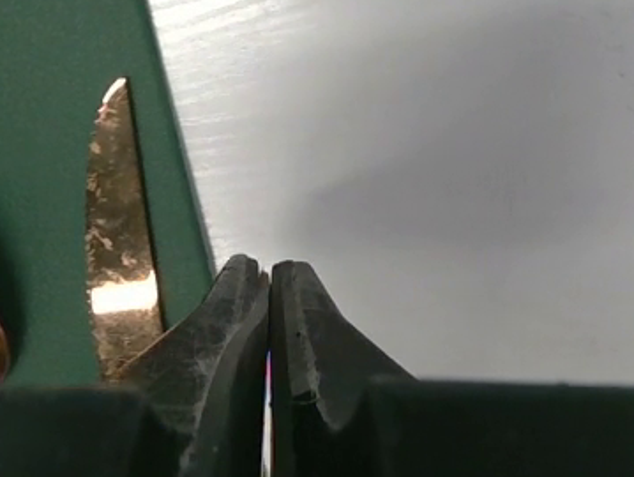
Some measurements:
What's the camera's distance to pixel x=249, y=75?
6.5 inches.
What's the camera's distance to the knife at x=122, y=244?
7.1 inches.
What's the camera's distance to pixel x=627, y=315?
7.4 inches.
What's the camera's distance to pixel x=23, y=340?
7.5 inches.
What's the camera's distance to pixel x=447, y=188?
6.9 inches.
What's the camera's distance to pixel x=594, y=34?
6.4 inches.
